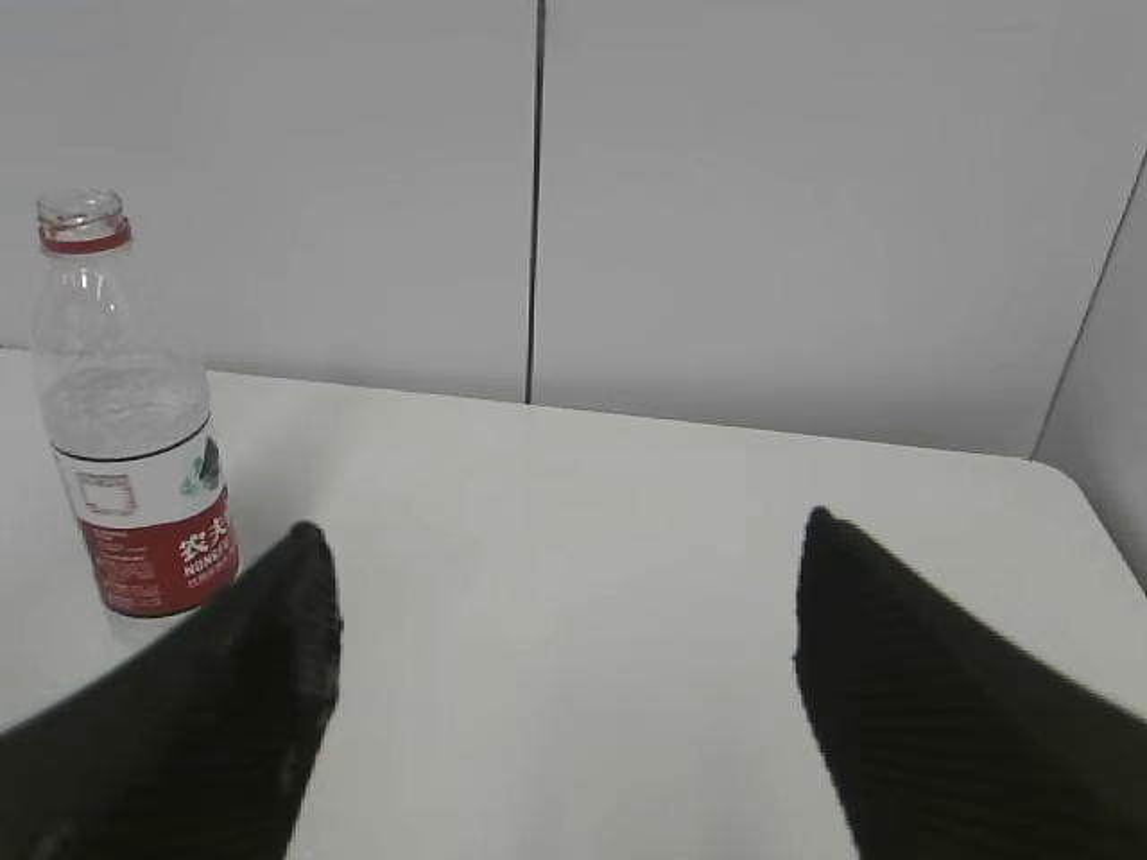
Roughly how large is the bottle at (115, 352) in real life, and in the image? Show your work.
Actual span ≈ 19.0 cm
Edges: (85, 190), (164, 615)
Span in pixels = √((164 - 85)² + (615 - 190)²) = 432 px
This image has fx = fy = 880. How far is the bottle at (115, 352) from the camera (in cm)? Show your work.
Distance = focal length · actual span / span in pixels = 880 · 19.0 / 432 = 38.7 cm
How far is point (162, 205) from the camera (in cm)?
59.7
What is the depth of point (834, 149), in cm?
53.5
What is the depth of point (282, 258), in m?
0.609
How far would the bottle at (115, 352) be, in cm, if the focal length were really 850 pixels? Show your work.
Distance = focal length · actual span / span in pixels = 850 · 19.0 / 432 = 37.4 cm
